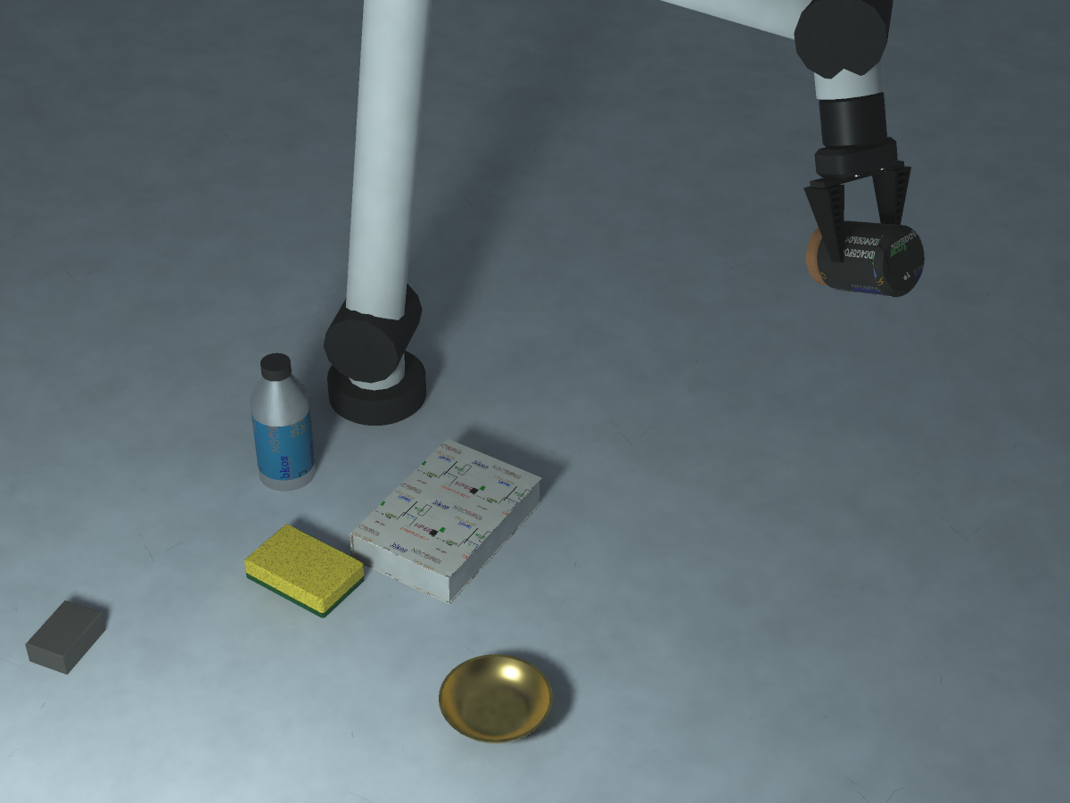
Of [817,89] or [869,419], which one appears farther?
[869,419]

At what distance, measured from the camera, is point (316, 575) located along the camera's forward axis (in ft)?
5.024

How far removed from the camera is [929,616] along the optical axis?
60.45 inches

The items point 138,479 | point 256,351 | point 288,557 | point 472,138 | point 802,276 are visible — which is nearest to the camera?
point 288,557

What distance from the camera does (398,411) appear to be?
5.706ft

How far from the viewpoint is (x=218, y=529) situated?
1.616 m

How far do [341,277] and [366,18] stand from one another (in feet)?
1.776

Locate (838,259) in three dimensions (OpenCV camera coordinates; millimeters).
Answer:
(286, -134, 1504)

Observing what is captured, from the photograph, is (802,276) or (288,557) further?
(802,276)

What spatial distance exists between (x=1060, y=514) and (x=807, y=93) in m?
0.925

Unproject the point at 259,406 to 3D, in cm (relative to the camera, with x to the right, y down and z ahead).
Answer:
(-27.6, 0.5, 160.2)

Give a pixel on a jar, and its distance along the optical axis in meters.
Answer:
[869,260], 1.479 meters

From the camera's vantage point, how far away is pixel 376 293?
5.440 feet

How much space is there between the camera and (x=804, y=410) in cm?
177.9

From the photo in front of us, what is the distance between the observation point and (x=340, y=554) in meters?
1.555

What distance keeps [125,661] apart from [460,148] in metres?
0.991

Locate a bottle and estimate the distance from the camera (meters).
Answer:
[282,426], 1.609 meters

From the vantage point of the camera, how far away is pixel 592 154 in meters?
2.214

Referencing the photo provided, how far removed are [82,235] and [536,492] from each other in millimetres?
767
